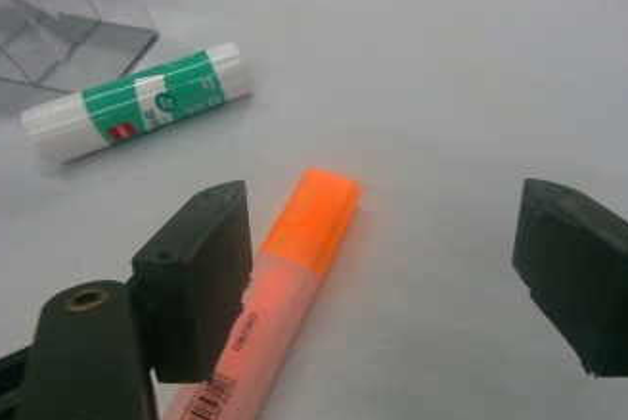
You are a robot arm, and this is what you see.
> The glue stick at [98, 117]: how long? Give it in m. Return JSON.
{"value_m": 0.095}
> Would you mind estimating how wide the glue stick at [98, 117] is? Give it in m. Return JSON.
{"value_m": 0.024}
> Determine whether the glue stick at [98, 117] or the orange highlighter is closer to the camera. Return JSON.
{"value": "orange highlighter"}
